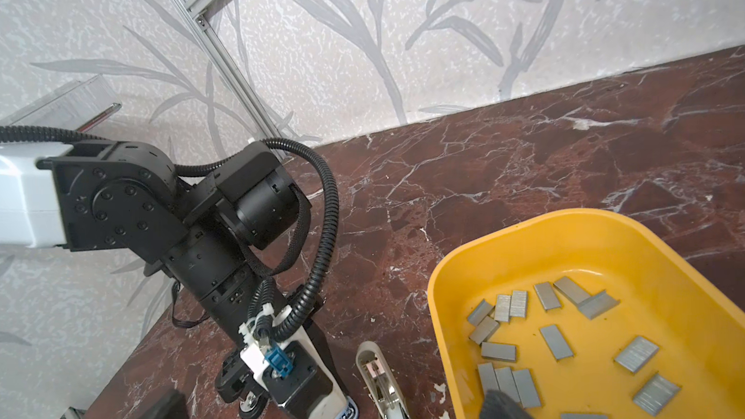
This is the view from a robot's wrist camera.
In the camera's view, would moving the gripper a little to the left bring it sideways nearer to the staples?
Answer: No
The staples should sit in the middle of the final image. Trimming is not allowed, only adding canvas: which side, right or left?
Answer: Right
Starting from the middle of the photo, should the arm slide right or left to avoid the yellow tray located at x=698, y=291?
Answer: Left
